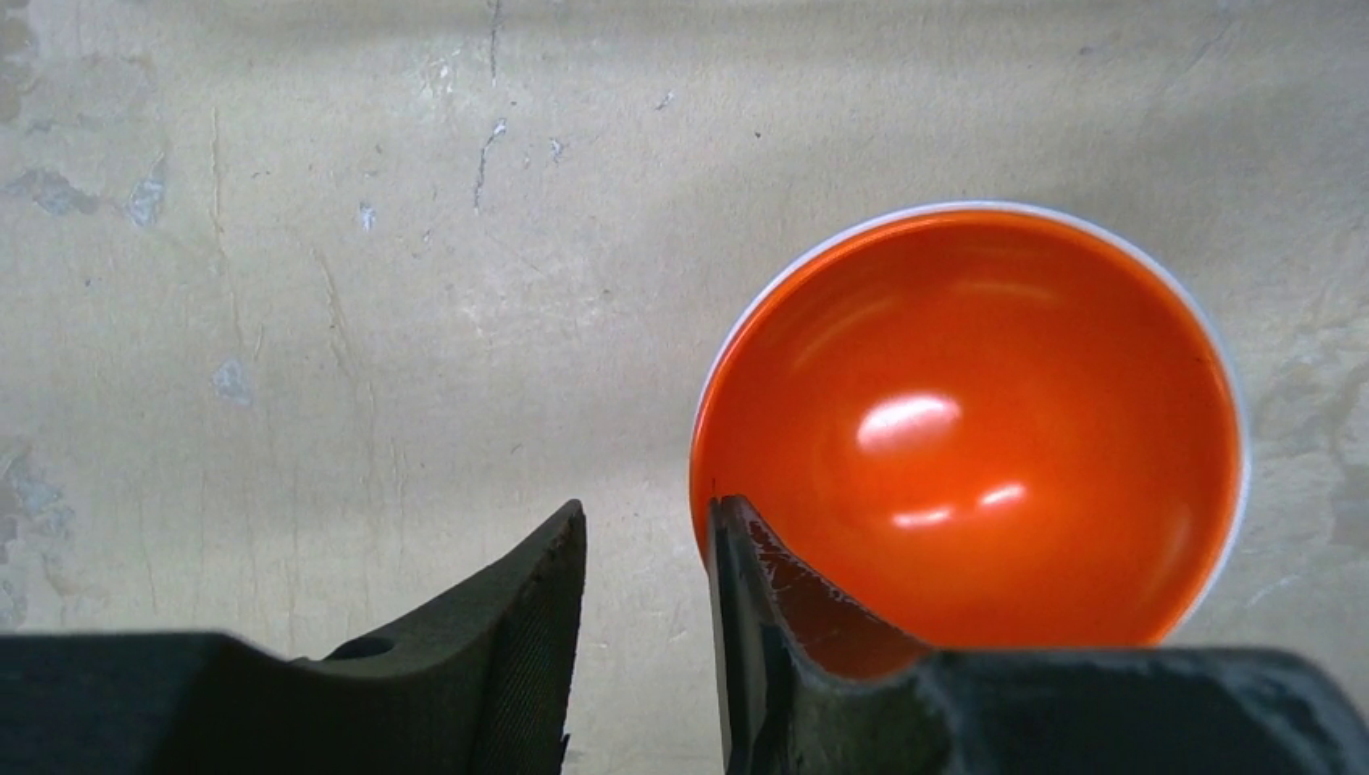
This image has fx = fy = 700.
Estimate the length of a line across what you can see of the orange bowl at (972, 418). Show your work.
Physical size ≈ 11.3 cm
Edges: (738, 324), (1237, 524)
Size in pixels = √((1237 - 738)² + (524 - 324)²) = 538 px
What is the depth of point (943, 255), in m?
0.147
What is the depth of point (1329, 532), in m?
0.199
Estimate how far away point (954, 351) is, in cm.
16.2
